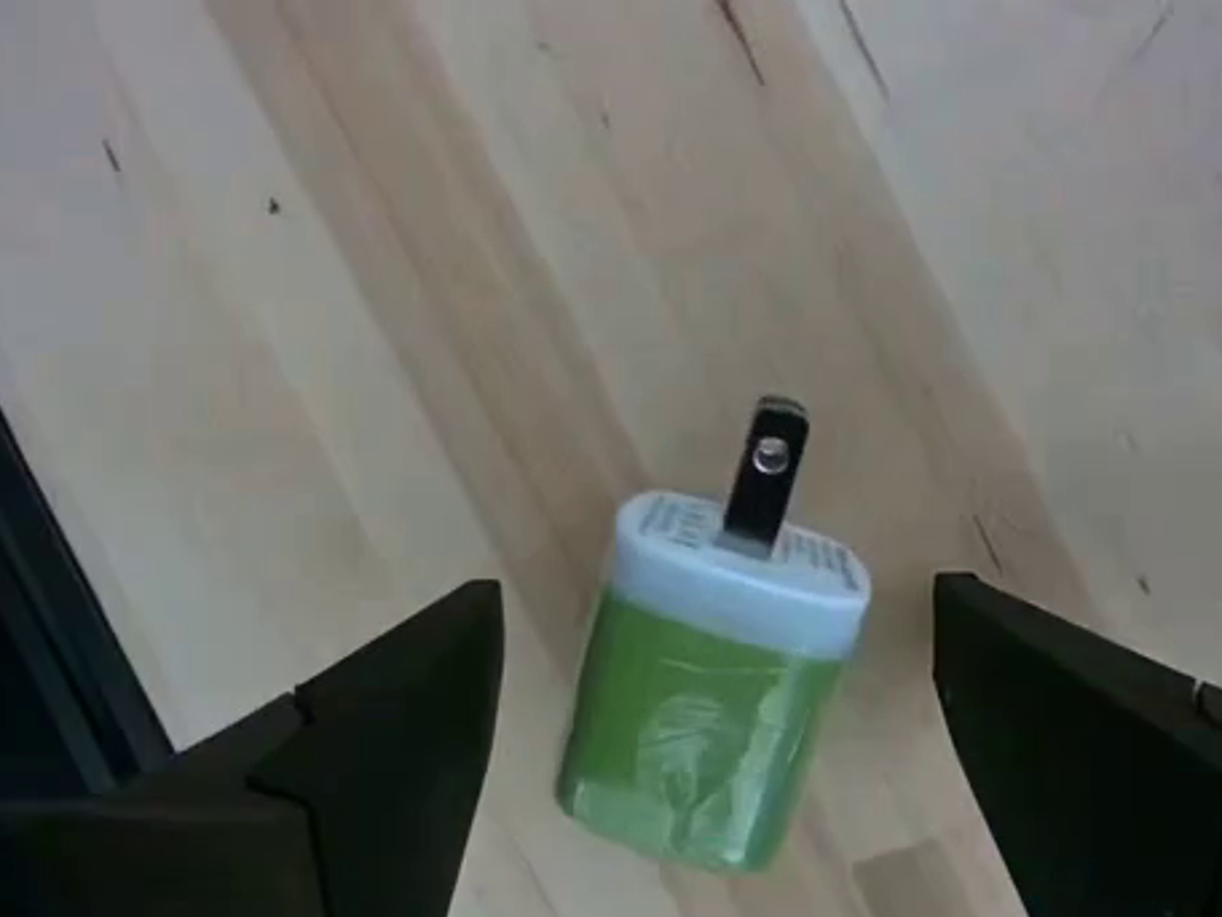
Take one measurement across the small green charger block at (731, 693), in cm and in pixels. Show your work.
Actual size ~ 2.7 cm
Edges: (588, 649), (819, 720)
Size in the image = sqrt((819 - 588)**2 + (720 - 649)**2) = 242 px
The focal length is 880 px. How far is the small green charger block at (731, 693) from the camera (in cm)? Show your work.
Depth = focal length * actual size / size in the image = 880 * 2.7 / 242 = 9.8 cm
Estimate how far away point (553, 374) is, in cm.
12.2
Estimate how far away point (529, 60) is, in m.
0.117
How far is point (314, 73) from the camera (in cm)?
12.5
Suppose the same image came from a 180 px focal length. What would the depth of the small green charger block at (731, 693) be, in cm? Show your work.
Depth = focal length * actual size / size in the image = 180 * 2.7 / 242 = 2.0 cm
